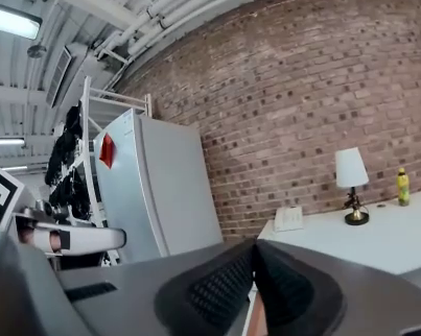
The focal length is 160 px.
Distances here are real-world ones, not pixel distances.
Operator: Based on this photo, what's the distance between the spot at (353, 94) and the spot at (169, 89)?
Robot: 149.9 centimetres.
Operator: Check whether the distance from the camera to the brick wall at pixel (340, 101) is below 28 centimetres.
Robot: No.
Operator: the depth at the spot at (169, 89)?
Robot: 142.0 centimetres.
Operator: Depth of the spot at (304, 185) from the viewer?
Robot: 85.7 centimetres.
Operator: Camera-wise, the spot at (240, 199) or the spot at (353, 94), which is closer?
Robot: The spot at (353, 94).
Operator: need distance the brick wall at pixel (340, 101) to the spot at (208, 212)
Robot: 113.4 centimetres.
